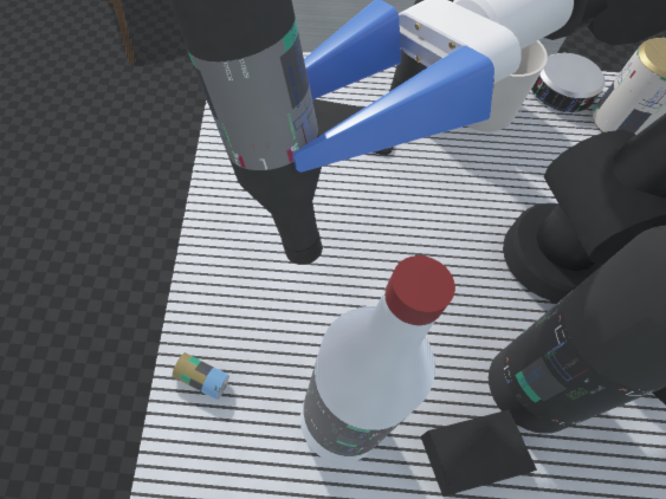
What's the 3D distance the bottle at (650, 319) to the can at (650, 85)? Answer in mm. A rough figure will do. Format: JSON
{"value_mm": 435}

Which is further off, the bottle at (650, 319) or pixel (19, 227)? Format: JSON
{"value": "pixel (19, 227)"}

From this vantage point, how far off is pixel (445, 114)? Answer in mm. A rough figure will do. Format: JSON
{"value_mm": 330}

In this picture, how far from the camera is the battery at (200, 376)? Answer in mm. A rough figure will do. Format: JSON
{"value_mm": 500}

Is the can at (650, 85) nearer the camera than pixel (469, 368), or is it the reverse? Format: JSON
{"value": "pixel (469, 368)"}

